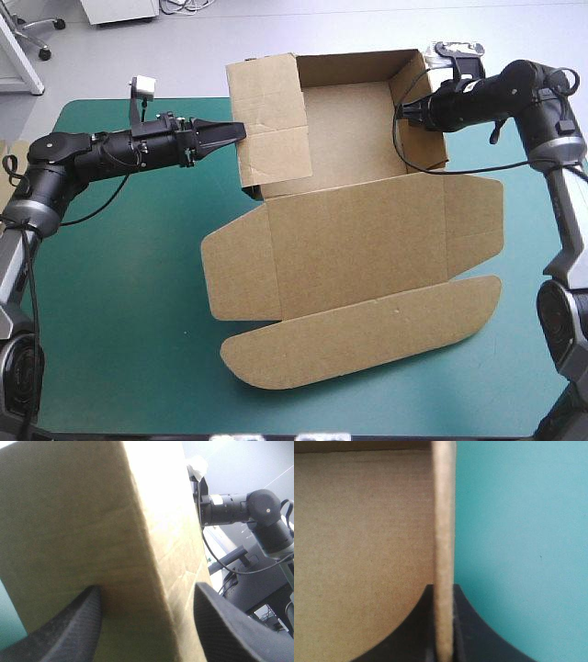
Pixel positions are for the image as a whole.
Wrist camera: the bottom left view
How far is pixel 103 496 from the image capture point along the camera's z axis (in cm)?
9.9

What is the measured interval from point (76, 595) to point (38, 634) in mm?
47

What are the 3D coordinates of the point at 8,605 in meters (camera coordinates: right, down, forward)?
(-0.222, 0.106, 0.374)

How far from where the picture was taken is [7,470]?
0.113 m

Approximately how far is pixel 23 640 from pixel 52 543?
0.055 m

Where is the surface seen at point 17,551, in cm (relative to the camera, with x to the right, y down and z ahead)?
(-7.1, 0.6, 12.7)

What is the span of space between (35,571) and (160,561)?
0.071 meters

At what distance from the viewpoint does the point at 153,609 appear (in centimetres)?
10.8

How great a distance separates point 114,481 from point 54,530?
0.042 metres

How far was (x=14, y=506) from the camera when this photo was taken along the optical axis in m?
0.118

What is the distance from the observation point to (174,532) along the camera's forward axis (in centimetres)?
14.0

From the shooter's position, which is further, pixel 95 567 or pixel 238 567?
pixel 238 567

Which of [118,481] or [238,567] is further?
[238,567]

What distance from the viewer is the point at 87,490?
101 mm

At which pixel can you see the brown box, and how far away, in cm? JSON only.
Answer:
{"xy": [68, 510], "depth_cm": 10.8}

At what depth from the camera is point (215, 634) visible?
8.9 cm

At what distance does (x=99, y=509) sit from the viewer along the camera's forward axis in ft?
0.334

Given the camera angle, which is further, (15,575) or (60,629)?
(15,575)
